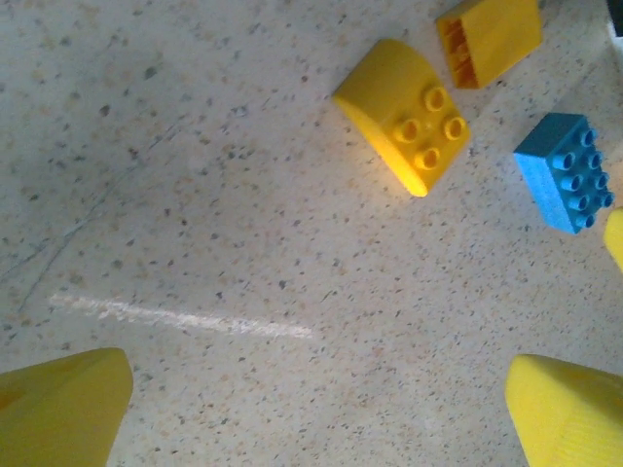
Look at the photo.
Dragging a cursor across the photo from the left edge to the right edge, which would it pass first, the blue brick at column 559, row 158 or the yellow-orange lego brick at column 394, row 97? the yellow-orange lego brick
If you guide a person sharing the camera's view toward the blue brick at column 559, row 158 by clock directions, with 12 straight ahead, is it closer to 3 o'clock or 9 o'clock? 3 o'clock
